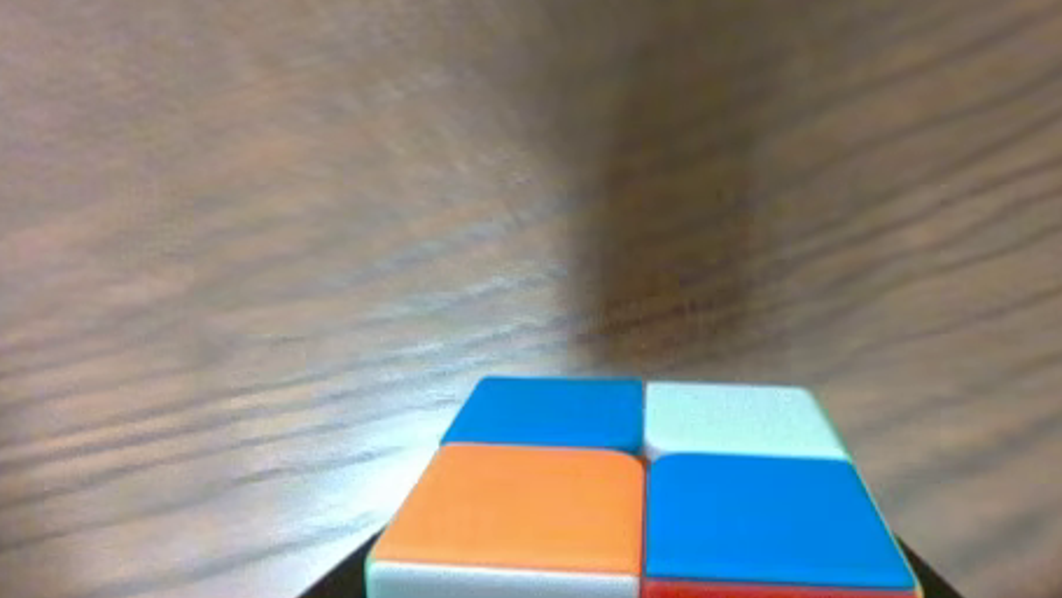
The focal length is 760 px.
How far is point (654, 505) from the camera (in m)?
0.080
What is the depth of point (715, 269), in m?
0.156
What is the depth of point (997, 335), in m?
0.157
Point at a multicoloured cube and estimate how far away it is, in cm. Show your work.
Location: (638, 571)
Edge pixels: (372, 552), (899, 552)
Apparent size = 899 − 372 = 527 px
Real size ≈ 5.1 cm
Depth = focal length × real size ÷ apparent size = 760 × 5.1 ÷ 527 = 7.4 cm
